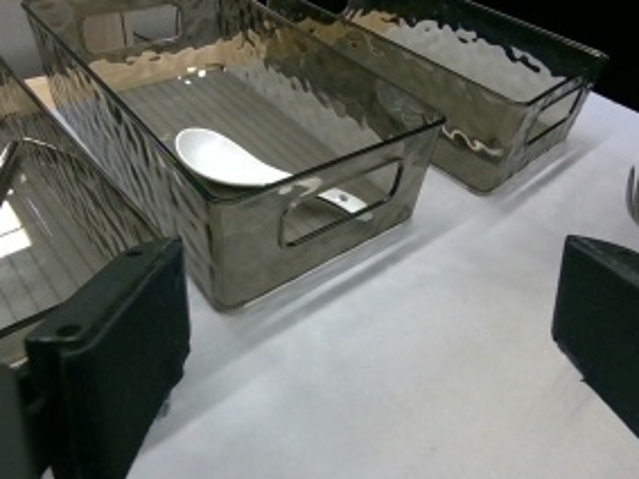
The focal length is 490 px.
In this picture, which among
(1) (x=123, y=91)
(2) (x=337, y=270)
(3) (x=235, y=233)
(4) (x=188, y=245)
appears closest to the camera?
(3) (x=235, y=233)

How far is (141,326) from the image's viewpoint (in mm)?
77

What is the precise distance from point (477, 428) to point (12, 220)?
0.899ft

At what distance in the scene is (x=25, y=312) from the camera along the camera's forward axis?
240 millimetres

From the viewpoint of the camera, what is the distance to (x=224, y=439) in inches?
8.27

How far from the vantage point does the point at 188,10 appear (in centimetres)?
41.2

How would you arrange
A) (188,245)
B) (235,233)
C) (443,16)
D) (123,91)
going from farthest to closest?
(443,16), (123,91), (188,245), (235,233)

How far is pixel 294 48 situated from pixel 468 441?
0.954 ft

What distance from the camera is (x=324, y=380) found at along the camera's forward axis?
0.235 meters

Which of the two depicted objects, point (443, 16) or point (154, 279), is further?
point (443, 16)

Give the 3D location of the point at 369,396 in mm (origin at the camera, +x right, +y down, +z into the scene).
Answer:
(24, 74, 232)

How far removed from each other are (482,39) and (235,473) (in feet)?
1.406

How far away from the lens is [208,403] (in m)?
0.221

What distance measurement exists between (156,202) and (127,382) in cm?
20.5

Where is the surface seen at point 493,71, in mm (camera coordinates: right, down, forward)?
(168, -162, 463)

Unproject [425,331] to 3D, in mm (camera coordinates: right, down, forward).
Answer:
(57, 49, 263)

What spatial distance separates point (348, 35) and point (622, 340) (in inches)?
13.90

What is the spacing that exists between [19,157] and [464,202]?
0.993 feet

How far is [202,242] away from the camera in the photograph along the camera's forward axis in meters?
0.233

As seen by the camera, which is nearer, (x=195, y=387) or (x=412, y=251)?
(x=195, y=387)

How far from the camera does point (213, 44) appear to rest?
17.28 inches

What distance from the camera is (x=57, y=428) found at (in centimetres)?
6.6

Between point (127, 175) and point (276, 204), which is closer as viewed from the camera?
point (276, 204)
